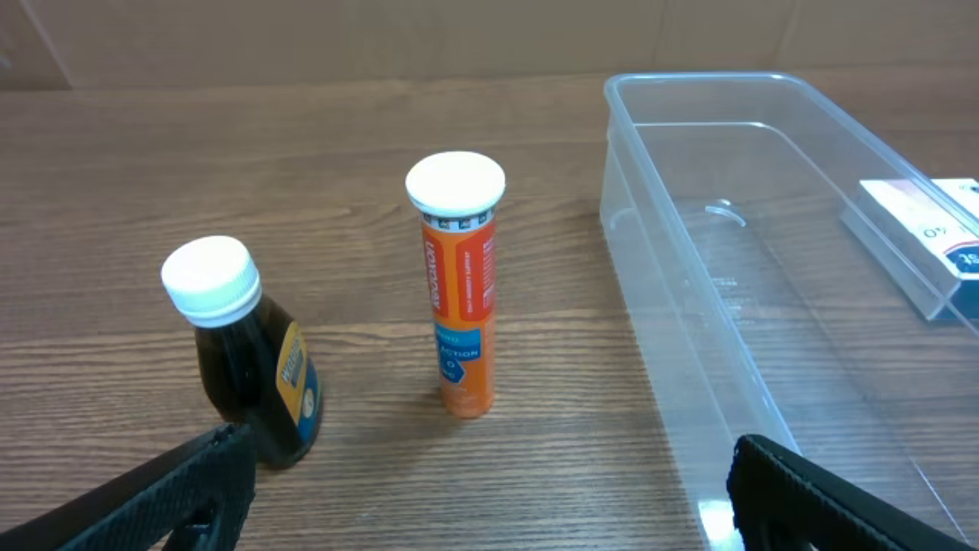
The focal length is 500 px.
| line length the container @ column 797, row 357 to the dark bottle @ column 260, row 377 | 280 mm. |
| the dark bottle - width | 42 mm. |
